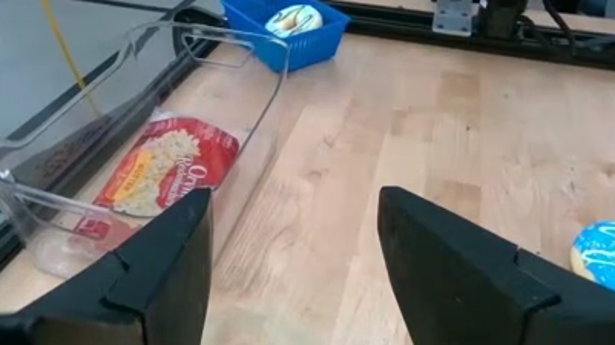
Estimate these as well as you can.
Checking: how far is the bin at column 137, row 143 from my camera right now in inches? Leave out the unit.
18.9
Exercise: find the lateral displacement from the fingertips to the bin at column 137, row 143. [inches] Leave out the unit. Use signs: + is right.
-4.7
